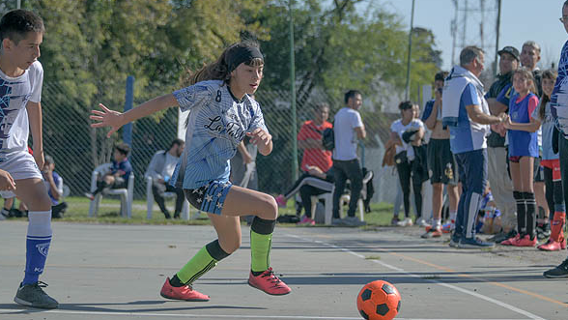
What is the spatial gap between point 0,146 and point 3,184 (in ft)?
1.23

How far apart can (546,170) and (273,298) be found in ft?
15.0

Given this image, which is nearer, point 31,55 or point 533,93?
point 31,55

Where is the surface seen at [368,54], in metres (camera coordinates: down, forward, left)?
(-5.54, 48.05, -4.45)

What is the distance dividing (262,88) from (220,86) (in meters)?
35.7

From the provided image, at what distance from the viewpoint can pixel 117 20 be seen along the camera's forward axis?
95.1ft

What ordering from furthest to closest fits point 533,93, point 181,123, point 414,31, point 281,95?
point 414,31 → point 281,95 → point 181,123 → point 533,93

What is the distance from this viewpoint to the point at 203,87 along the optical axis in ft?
19.3

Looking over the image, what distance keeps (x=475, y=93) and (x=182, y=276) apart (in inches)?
198

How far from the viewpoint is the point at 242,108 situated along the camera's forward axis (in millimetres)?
6023

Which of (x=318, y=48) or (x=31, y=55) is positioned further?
(x=318, y=48)

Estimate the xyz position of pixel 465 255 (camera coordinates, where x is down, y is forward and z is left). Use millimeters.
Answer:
(1002, 9626, -1899)

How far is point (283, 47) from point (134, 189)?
23.0 m

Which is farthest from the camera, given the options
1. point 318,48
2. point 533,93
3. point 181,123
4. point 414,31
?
point 414,31

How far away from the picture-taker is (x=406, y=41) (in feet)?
165

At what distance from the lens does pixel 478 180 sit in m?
9.96

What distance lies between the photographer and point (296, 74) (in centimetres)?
4506

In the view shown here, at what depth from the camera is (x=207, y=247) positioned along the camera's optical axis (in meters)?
5.98

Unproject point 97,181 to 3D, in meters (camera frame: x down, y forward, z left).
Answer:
(0.38, 16.10, 3.30)

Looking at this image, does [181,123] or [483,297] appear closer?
[483,297]

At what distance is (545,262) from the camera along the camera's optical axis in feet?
29.1

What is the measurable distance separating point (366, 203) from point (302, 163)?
3.05 meters

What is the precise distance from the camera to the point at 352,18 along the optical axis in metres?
48.2
